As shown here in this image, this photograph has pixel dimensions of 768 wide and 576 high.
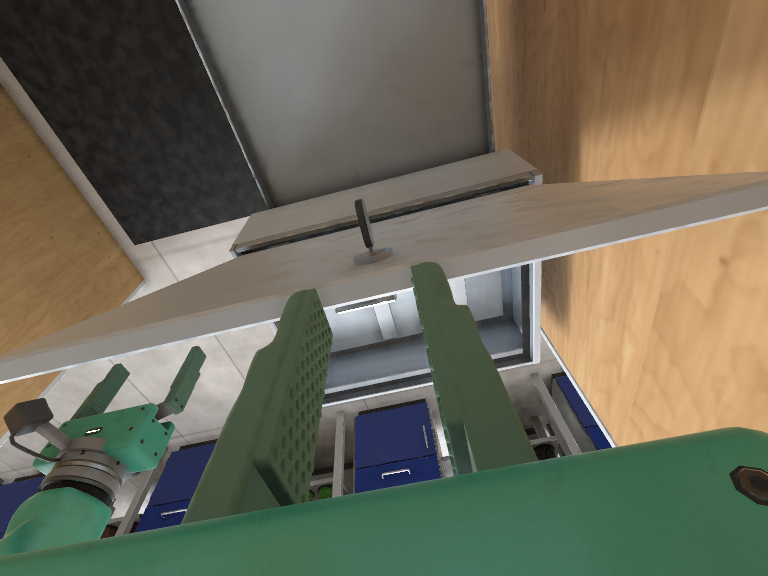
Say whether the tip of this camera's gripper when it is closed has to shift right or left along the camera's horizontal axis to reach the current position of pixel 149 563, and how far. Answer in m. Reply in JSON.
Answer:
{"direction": "left", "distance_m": 0.023}

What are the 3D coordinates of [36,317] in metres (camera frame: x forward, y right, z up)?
(1.151, -1.106, -0.094)

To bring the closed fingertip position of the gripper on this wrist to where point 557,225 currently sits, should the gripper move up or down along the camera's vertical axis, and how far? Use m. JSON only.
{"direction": "up", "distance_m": 0.030}

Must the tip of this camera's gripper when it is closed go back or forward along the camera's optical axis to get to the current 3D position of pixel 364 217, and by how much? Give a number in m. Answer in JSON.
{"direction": "forward", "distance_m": 0.053}

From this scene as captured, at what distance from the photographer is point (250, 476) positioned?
0.226ft

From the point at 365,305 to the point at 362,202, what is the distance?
0.060 meters

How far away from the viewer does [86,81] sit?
1215 mm

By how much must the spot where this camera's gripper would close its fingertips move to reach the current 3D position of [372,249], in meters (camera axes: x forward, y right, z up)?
(0.065, -0.001, 0.022)

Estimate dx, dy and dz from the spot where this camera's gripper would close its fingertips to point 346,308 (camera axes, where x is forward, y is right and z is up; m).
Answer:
(0.071, -0.017, -0.013)

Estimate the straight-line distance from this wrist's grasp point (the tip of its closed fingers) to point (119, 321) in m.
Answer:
0.177

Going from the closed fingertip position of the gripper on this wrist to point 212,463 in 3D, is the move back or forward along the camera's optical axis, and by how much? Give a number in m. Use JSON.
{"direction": "back", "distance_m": 0.074}

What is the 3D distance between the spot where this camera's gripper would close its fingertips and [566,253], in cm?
10.0

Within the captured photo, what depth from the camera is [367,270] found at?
18.8 cm

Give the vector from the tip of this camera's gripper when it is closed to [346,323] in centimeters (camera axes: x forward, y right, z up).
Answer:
(65.3, -7.7, -7.9)

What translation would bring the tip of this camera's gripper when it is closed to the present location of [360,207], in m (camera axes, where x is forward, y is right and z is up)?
(0.052, -0.007, 0.043)

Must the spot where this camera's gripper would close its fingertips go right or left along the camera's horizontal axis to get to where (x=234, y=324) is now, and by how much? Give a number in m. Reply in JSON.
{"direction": "left", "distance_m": 0.072}

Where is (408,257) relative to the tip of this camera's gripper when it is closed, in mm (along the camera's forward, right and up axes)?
(50, 19, 16)

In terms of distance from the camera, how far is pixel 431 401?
7.429 ft
